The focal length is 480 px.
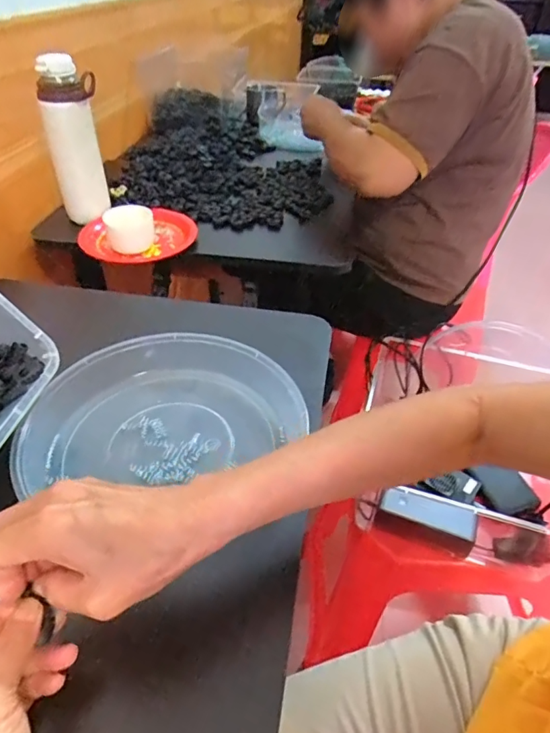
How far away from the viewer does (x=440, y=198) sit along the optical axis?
84.4 centimetres

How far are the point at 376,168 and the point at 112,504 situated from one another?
0.695 metres

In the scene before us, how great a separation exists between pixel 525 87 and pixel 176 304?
72.3 cm

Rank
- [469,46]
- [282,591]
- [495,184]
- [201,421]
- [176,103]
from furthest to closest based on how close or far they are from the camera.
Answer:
[176,103] → [495,184] → [469,46] → [201,421] → [282,591]

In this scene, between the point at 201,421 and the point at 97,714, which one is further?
the point at 201,421

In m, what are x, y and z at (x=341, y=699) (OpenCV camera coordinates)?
(0.056, 0.279, 0.401)

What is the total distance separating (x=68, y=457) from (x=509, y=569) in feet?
1.911

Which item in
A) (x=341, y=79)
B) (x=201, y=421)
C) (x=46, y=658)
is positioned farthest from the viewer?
(x=341, y=79)

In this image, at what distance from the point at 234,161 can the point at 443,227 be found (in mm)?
436

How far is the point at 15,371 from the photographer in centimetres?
39.2

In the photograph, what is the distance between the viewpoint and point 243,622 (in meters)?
0.332

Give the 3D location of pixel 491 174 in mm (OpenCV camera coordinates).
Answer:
(398, -353, 878)

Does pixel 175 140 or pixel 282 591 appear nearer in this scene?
pixel 282 591

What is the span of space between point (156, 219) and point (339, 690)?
68.4 cm

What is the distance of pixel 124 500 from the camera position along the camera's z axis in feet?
0.857

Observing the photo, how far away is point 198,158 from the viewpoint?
0.877 metres

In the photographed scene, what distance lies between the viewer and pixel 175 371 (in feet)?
1.605

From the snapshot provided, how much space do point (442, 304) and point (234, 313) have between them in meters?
0.513

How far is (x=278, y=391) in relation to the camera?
0.463 meters

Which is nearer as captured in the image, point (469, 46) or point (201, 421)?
point (201, 421)

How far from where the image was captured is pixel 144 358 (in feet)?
1.579

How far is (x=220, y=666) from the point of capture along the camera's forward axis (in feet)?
1.038

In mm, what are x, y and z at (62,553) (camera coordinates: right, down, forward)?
(-107, 94, 241)
